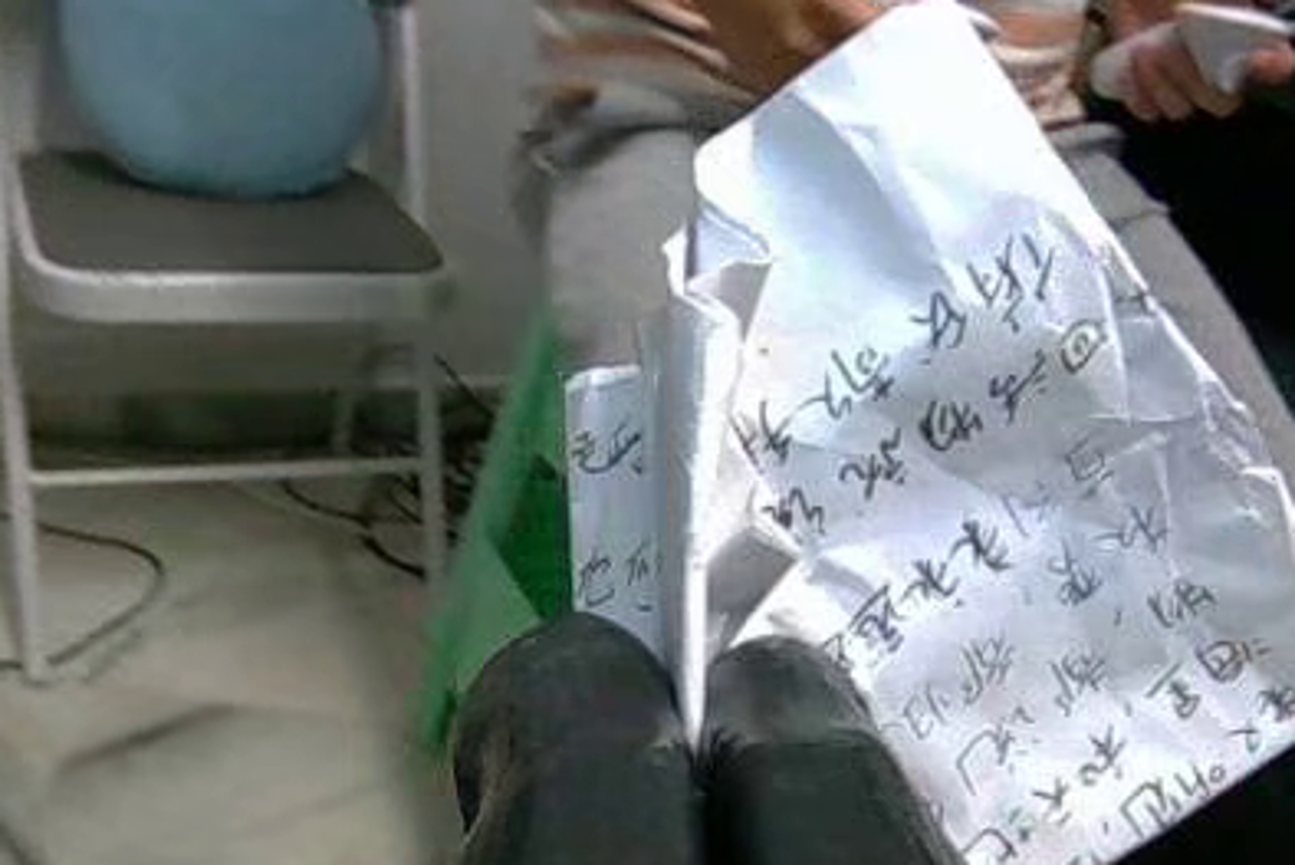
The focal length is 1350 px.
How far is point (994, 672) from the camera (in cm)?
12.2
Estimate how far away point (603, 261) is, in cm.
79.2
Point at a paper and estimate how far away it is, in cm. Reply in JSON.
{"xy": [944, 458], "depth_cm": 11.6}
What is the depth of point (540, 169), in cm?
85.9
